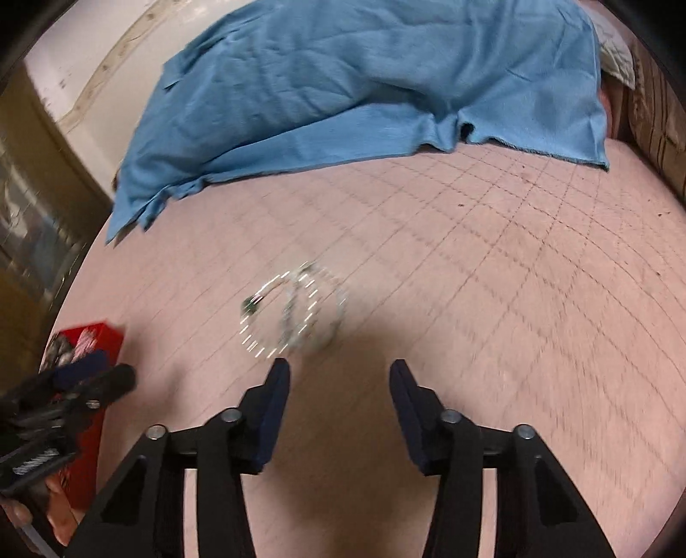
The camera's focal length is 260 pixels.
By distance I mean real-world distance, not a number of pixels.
Q: Between the spot at pixel (307, 292) and the spot at pixel (344, 116), what's the distance?
A: 10.1 inches.
Q: Between the spot at pixel (498, 381) and the spot at pixel (503, 246), what's the distance?
A: 3.9 inches.
Q: Between the spot at pixel (201, 295) and the spot at pixel (428, 365), what's the distance?
A: 8.2 inches.
Q: Need depth of the spot at pixel (344, 116) from the camera.
A: 11.4 inches.
Q: What's the camera's distance to the spot at pixel (350, 163)?
A: 11.0 inches.
Q: The spot at pixel (498, 381) or the spot at pixel (307, 292), farther from camera?
A: The spot at pixel (307, 292).
Q: How much distance separates the camera from the spot at pixel (503, 246)?
A: 6.4 inches.
